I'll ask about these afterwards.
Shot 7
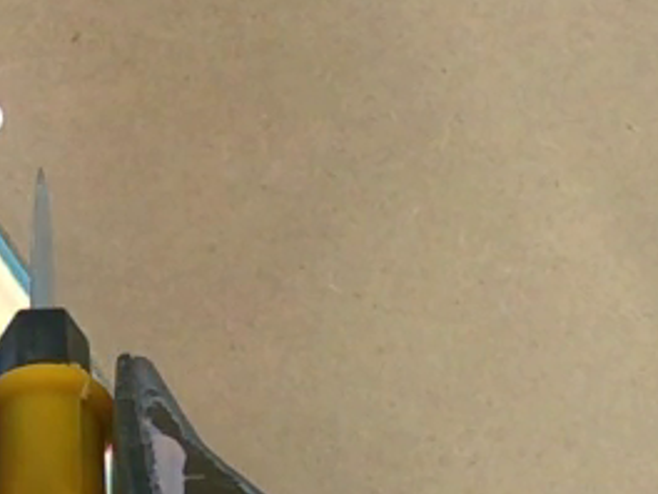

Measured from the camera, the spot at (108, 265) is 0.244 m away.
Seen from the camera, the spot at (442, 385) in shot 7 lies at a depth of 0.264 m.
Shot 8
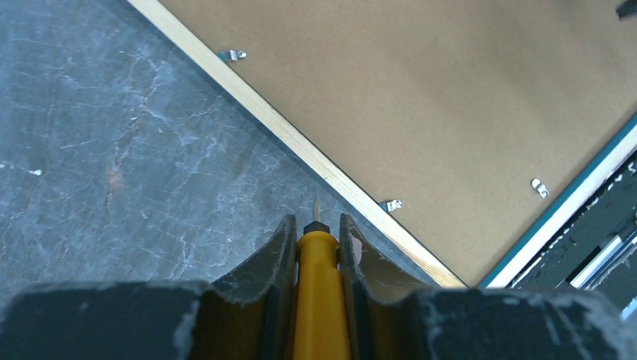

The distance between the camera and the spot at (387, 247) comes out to 0.296 m.
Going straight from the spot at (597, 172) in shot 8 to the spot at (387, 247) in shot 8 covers 0.214 m.
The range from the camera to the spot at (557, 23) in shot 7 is 0.245 m.
